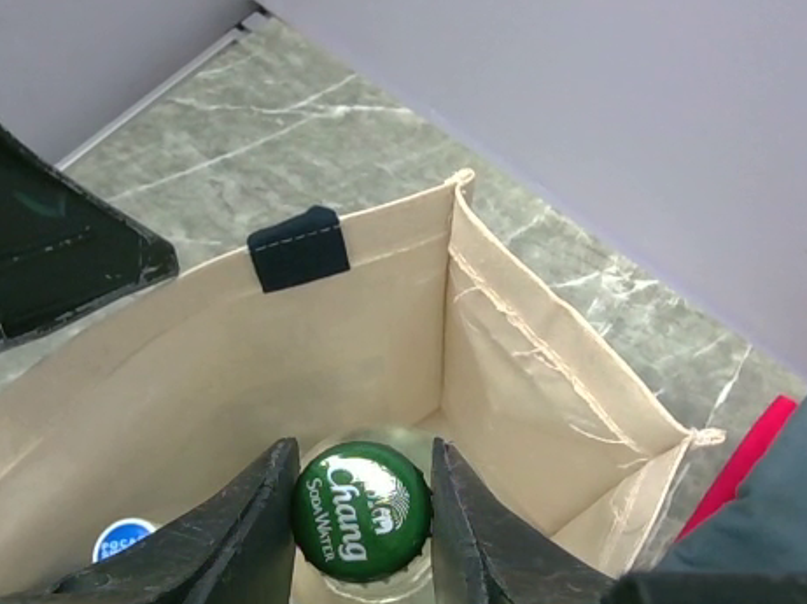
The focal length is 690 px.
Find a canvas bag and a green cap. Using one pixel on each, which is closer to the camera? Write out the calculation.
Canvas bag: pixel (438, 335), depth ≈ 38.0 cm
Green cap: pixel (361, 498), depth ≈ 10.7 cm
Compare the depths: 10.7 < 38.0
Answer: green cap
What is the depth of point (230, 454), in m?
0.374
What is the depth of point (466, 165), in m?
0.597
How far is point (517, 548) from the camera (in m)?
0.087
